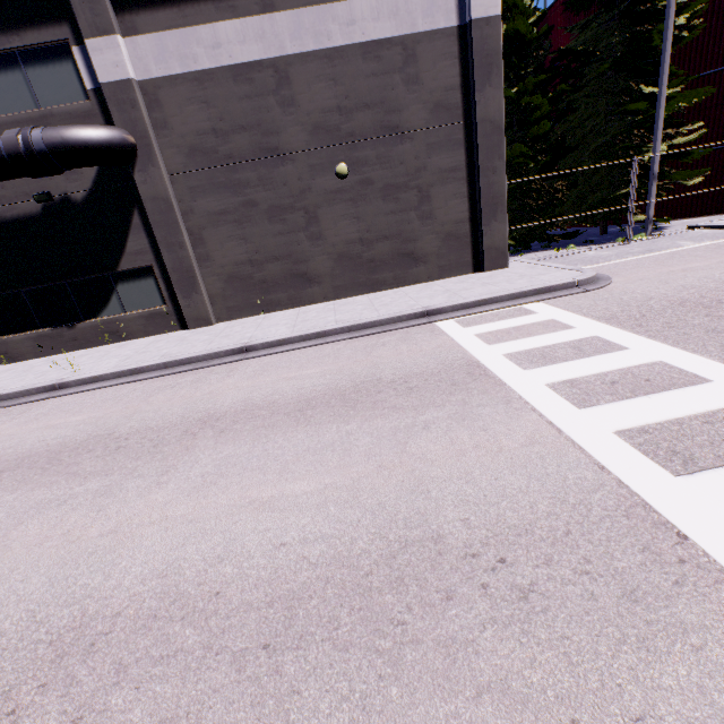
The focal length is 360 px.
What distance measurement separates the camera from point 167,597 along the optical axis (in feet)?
10.6

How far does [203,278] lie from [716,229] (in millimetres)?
19570

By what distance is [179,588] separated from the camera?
3.29m

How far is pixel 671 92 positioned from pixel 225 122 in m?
17.1

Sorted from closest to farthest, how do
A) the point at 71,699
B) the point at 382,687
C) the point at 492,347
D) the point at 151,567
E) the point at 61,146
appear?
the point at 382,687
the point at 71,699
the point at 151,567
the point at 492,347
the point at 61,146

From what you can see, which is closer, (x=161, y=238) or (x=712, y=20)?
(x=161, y=238)

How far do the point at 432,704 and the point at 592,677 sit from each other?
0.98 meters

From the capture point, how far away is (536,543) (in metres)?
3.08

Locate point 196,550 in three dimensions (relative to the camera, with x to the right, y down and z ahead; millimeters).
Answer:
(-1684, 1914, 3678)

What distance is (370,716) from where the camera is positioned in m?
2.20

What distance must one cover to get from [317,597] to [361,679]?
71cm

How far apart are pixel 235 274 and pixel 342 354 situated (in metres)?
6.58

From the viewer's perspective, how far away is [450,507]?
362 cm

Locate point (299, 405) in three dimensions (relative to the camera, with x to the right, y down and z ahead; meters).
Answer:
(-1.10, 0.77, 6.36)

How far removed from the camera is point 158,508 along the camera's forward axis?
4402mm

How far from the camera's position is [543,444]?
426 cm

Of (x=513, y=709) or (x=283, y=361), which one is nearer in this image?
(x=513, y=709)

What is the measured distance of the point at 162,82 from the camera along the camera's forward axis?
1074 centimetres

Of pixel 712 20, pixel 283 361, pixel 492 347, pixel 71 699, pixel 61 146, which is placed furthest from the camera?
pixel 712 20

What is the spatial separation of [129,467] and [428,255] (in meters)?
11.2

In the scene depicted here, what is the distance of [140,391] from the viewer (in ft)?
28.0

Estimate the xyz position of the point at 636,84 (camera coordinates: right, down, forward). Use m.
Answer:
(11.09, -11.23, 14.63)

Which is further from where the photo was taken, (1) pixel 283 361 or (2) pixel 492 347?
(1) pixel 283 361
